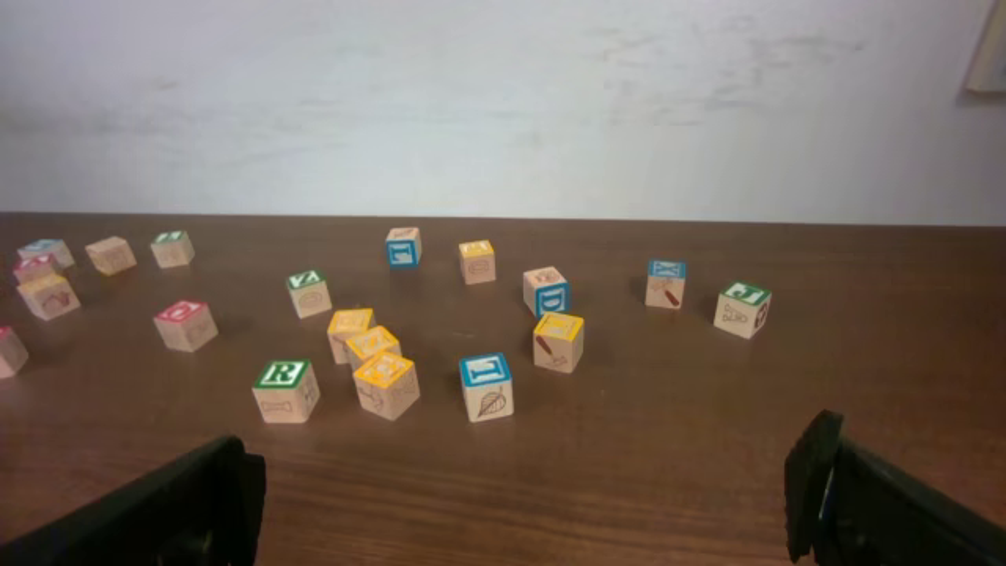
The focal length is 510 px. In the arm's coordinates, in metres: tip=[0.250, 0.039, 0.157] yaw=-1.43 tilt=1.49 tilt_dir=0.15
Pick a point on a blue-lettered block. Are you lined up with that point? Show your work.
Blue-lettered block: pixel (546, 285)
Spot straight below the gripper: below the image
Error right in the image ≈ 0.028 m
Error up in the image ≈ 0.311 m
Image right, in the arm's axes = (cos(yaw), sin(yaw)) = (cos(-1.43), sin(-1.43)) = (0.140, -0.990)
Image up, in the arm's axes = (-sin(yaw), cos(yaw)) = (0.990, 0.140)
Move = error right × image right + error up × image up = 0.028 × (0.140, -0.990) + 0.311 × (0.990, 0.140) = (0.312, 0.016) m
Target = tip + move = (0.250, 0.039) + (0.312, 0.016) = (0.562, 0.055) m
Distance to move = √(0.312² + 0.016²) = 0.312 m
Lined up (within 0.02 m)? 0.312 ≥ 0.02, so no
